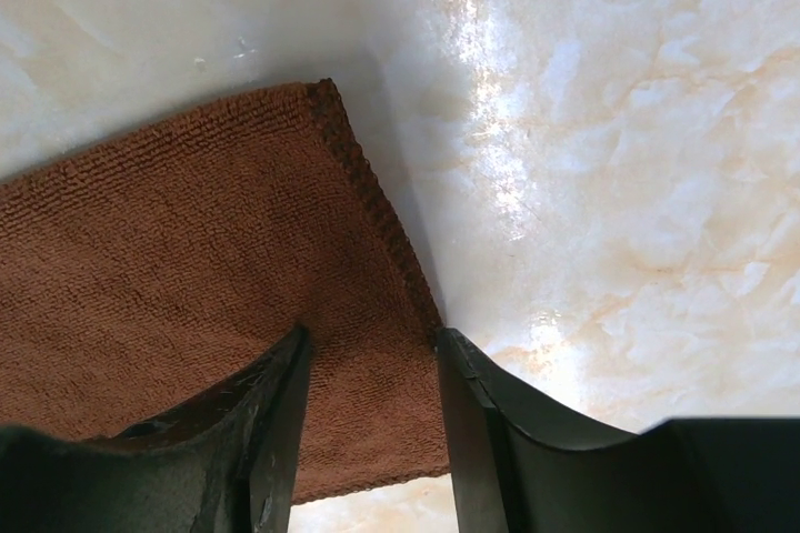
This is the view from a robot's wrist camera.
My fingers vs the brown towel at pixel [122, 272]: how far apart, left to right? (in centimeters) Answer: Left: 7.1 centimetres.
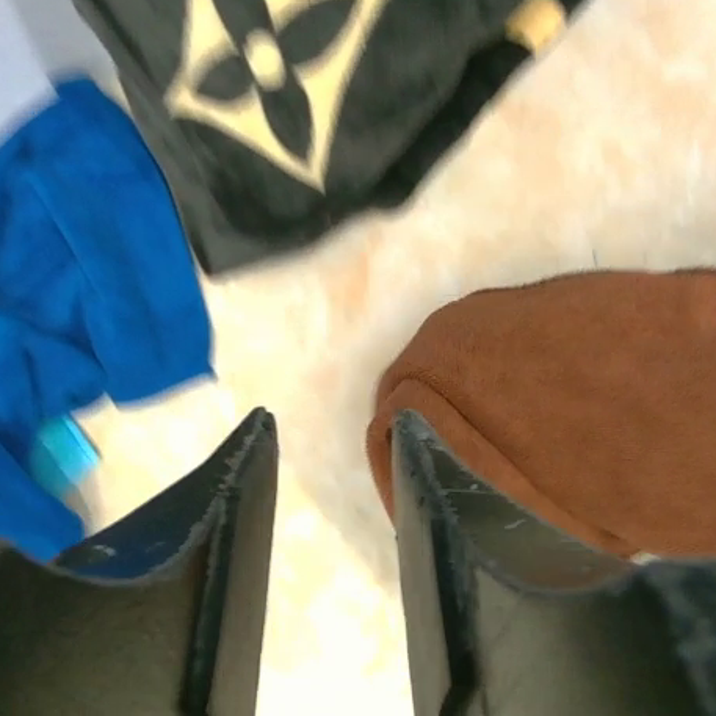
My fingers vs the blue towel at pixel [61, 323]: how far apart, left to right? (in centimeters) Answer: Left: 18.1 centimetres.
